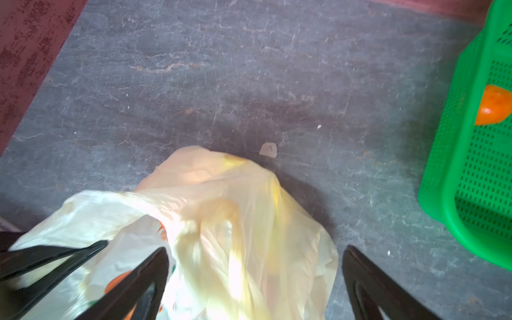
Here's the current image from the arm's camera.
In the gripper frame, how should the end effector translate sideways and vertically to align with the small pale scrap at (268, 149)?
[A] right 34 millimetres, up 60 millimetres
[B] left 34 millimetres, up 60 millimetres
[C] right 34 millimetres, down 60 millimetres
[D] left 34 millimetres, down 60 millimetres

C

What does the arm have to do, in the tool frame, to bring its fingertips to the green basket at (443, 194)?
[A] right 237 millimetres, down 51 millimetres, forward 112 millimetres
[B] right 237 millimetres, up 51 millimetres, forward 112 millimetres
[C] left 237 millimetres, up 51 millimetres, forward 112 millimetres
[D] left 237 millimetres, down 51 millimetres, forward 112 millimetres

A

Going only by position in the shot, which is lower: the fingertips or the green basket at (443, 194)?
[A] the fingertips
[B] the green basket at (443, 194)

A

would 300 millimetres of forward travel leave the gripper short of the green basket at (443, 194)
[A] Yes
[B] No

B

